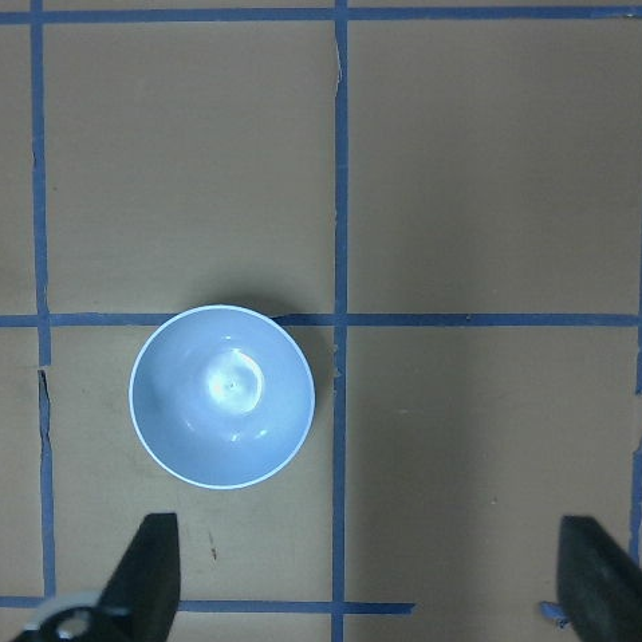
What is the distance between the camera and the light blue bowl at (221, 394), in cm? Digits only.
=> 50.9
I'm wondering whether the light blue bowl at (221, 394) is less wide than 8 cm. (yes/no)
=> no
